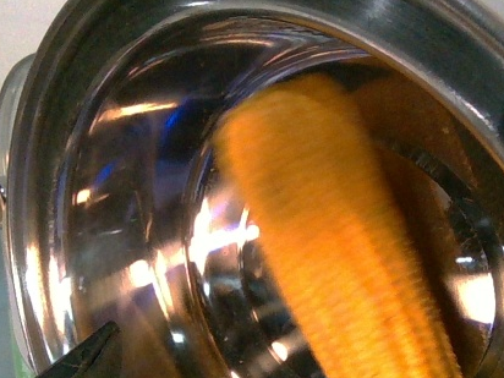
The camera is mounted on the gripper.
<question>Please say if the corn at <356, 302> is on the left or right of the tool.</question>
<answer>Confirmed: right.</answer>
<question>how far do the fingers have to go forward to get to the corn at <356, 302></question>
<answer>I'd say 0.05 metres.</answer>
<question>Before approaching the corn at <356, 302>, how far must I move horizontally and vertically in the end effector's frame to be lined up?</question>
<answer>Shift 0.02 metres to the right and 0.03 metres down.</answer>
